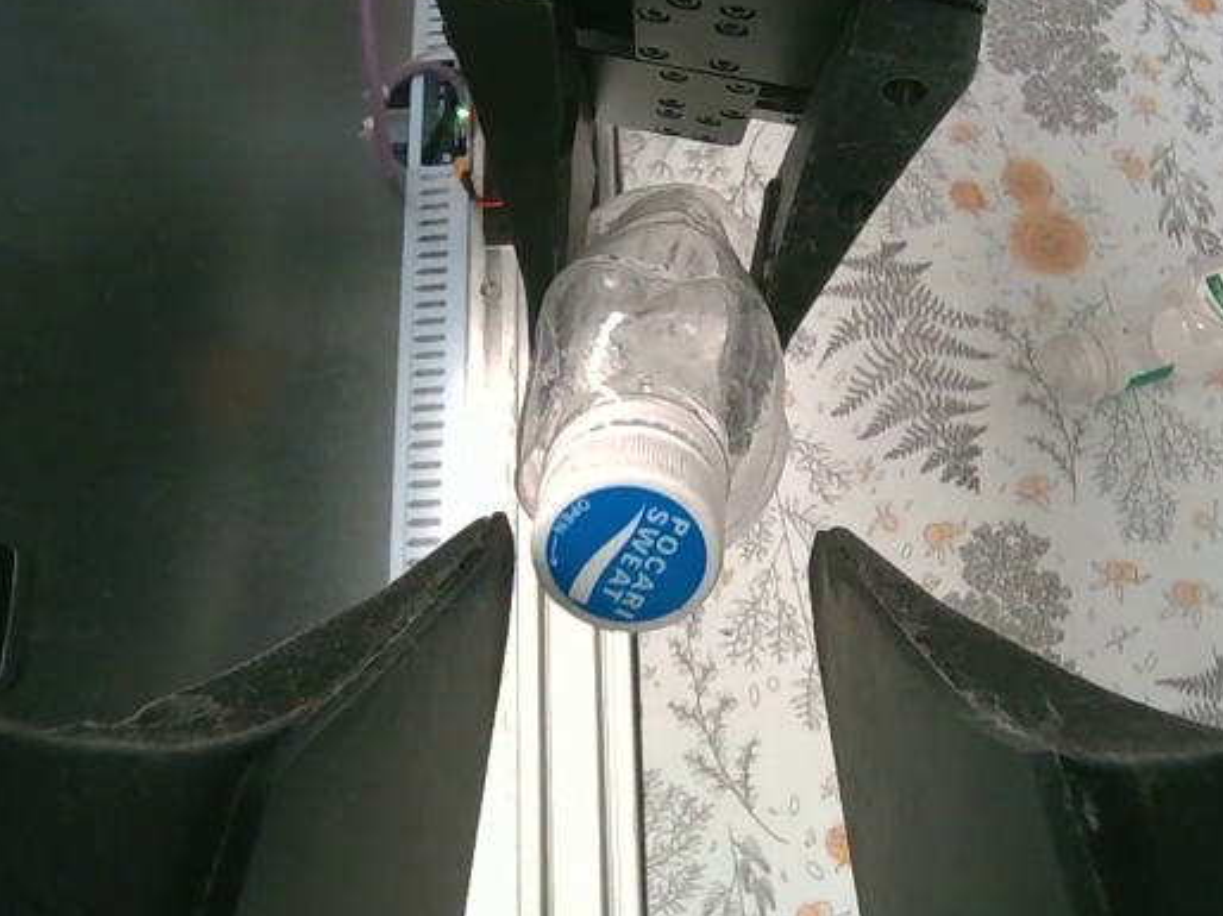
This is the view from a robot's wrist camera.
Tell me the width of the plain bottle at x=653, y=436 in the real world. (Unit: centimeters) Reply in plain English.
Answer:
To fit around the plain bottle at x=653, y=436, the fingers should spread 5 centimetres.
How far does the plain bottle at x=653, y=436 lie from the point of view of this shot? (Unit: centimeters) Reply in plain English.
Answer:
The depth of the plain bottle at x=653, y=436 is 14 centimetres.
